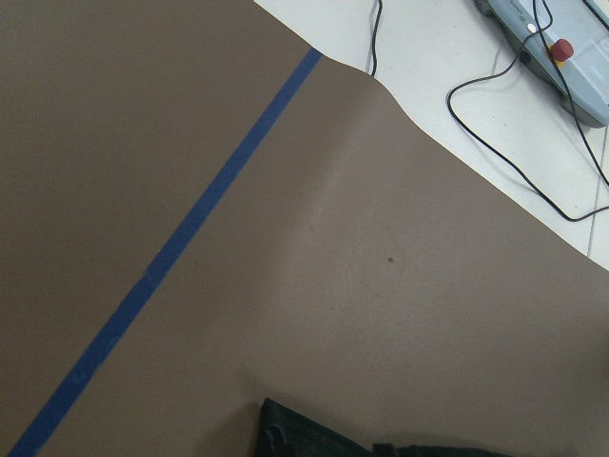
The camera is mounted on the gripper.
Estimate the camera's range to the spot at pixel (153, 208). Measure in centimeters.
The depth is 24.7cm.
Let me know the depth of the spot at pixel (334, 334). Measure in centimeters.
Roughly 26.5cm from the viewpoint.
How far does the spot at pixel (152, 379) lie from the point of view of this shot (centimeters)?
21.9cm.
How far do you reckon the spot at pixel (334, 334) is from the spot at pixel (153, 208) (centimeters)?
That's roughly 12.8cm.
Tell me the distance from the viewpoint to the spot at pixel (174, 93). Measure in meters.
0.276m from the camera.
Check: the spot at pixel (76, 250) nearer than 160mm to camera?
no
